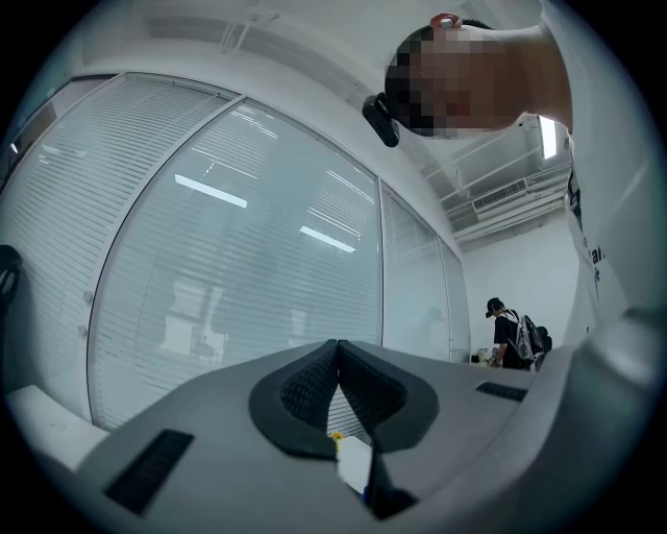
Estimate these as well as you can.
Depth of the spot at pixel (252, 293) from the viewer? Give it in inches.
17 inches

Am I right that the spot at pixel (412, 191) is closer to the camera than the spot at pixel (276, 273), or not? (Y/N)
N

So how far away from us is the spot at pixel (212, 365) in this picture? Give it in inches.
13 inches

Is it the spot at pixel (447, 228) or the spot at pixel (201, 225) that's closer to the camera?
the spot at pixel (201, 225)

